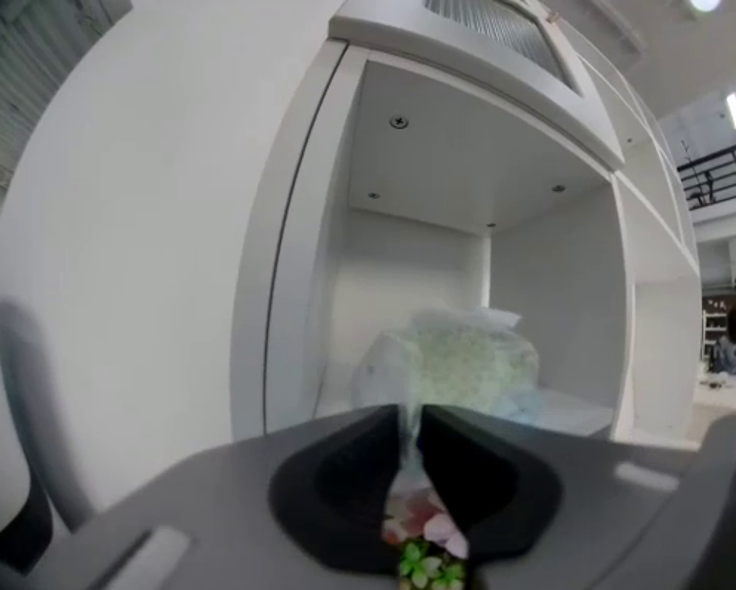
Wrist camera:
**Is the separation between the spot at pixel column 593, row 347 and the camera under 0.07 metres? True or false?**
false

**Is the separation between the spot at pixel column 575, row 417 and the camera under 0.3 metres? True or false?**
true

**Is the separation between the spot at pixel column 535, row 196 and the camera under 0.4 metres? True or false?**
true

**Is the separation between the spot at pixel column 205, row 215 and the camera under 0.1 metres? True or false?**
false

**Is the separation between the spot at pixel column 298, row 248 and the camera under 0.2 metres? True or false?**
true

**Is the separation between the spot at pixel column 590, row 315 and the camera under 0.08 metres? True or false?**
false

